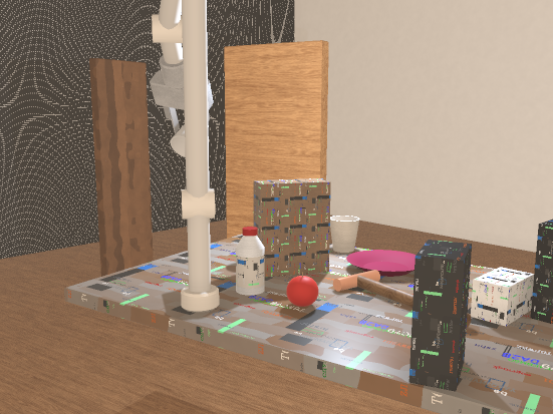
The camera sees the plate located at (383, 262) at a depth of 133.1 centimeters.
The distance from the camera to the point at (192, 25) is 91.3 centimeters.
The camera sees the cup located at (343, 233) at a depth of 141.7 centimeters.
